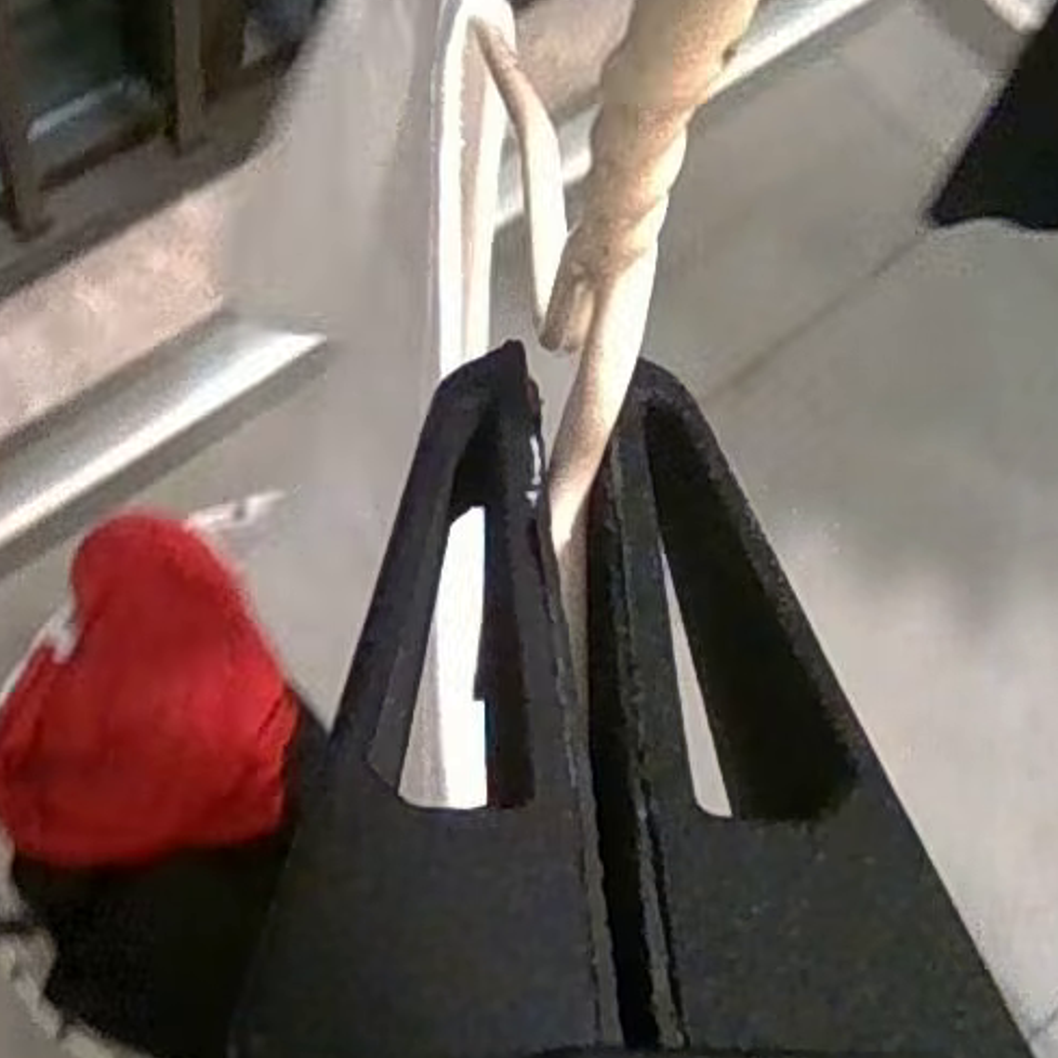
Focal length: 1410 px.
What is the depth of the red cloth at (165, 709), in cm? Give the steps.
Real size ~ 17.9 cm
Opposite edges: (87, 867), (233, 575)
Size in pixels = sqrt((233 - 87)**2 + (867 - 575)**2) = 326 px
Depth = focal length * real size / size in pixels = 1410 * 17.9 / 326 = 77.4 cm
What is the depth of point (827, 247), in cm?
133.6
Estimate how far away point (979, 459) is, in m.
1.273
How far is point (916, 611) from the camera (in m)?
1.211
